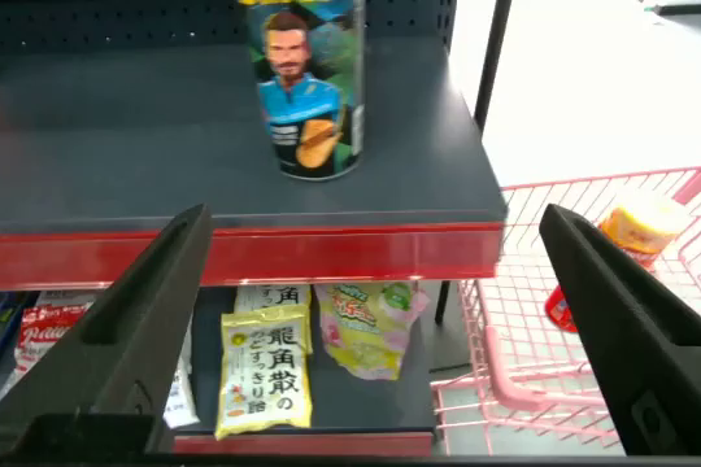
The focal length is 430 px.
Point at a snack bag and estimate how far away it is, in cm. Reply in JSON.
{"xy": [262, 393], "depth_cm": 53.5}
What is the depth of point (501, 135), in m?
1.830
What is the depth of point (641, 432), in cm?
7.8
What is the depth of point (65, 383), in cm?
6.7
